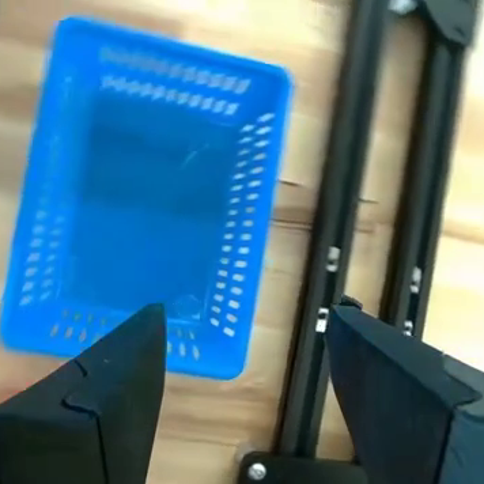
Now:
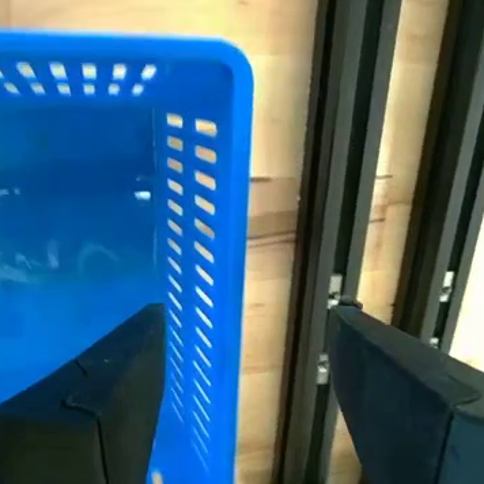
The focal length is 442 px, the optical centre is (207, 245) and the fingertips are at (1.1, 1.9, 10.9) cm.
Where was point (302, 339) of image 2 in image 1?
[307, 307]
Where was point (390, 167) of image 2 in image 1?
[376, 196]
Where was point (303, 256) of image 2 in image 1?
[313, 238]
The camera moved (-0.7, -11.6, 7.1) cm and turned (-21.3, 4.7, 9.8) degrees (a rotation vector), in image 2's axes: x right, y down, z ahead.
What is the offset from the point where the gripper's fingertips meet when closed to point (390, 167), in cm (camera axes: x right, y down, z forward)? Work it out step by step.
Match in image 1: (376, 196)
Lens distortion: small
Corrected for the turn = (376, 196) rotated by (21.3, -4.7, -9.8) degrees = (328, -11)
Shift in y = -11 - 167 = -178 px
Pixels from centre = -11 - 245 = -256 px
Depth = (focal length × move down - pixels from centre × move ahead) / shift = (442 × (-11.6) - (-256) × 7.1) / (-178) = (-5127.2 - (-1817.6)) / (-178) = -3309.6 / (-178) = 18.6 cm
Right of the camera = (x - centre x) × depth / focal length = (390 - 207) × 18.6 / 442 = 7.7 cm
Down from the camera = (y - centre y) × depth / focal length = (167 - 245) × 18.6 / 442 = -3.3 cm
From the fingertips = (right, down, depth) - fingertips = (7.7, -3.3, 18.6) - (1.1, 1.9, 10.9) = (6.6, -5.2, 7.7) cm
Would closing now pinch that exact spot? no
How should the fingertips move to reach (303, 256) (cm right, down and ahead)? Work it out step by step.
Match in image 1: (313, 238)
Lens distortion: small
Corrected for the turn = (313, 238) rotated by (21.3, -4.7, -9.8) degrees = (265, 50)
Shift in y = 50 - 256 = -206 px
Pixels from centre = 50 - 245 = -195 px
Depth = (focal length × move down - pixels from centre × move ahead) / shift = (442 × (-11.6) - (-195) × 7.1) / (-206) = (-5127.2 - (-1384.5)) / (-206) = -3742.7 / (-206) = 18.2 cm
Right of the camera = (x - centre x) × depth / focal length = (303 - 207) × 18.2 / 442 = 4.0 cm
Down from the camera = (y - centre y) × depth / focal length = (256 - 245) × 18.2 / 442 = 0.5 cm
From the fingertips = (right, down, depth) - fingertips = (4.0, 0.5, 18.2) - (1.1, 1.9, 10.9) = (2.9, -1.4, 7.3) cm
Would closing now pinch that exact spot? no
